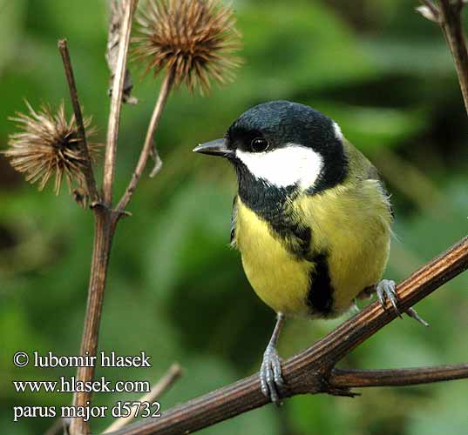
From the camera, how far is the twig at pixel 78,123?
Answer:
~33.7 cm.
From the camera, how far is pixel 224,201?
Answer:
~50.2 cm.
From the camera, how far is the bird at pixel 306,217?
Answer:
~42.9 cm.
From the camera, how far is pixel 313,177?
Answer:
~43.9 cm.
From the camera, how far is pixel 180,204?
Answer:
~50.5 cm.
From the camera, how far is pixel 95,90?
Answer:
~54.2 cm.
